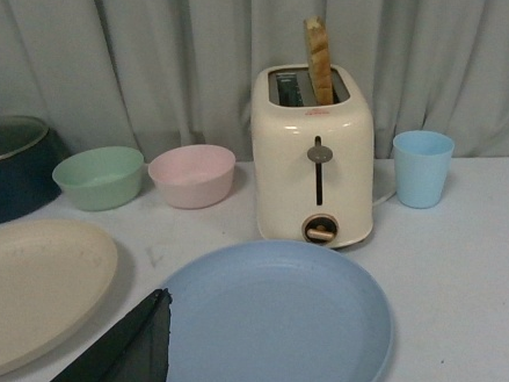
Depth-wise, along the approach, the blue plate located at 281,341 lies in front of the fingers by 8.4 in.
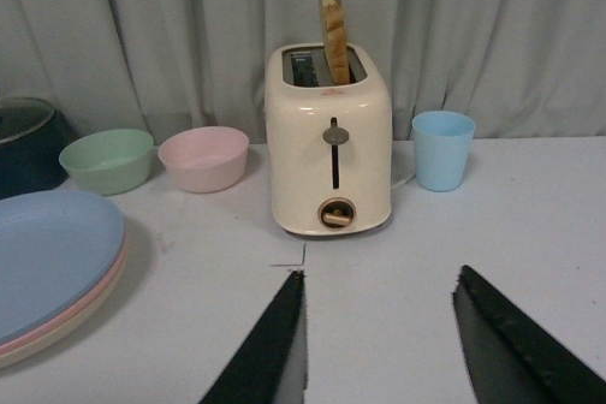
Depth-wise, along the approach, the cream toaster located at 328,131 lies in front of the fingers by 12.8 in.
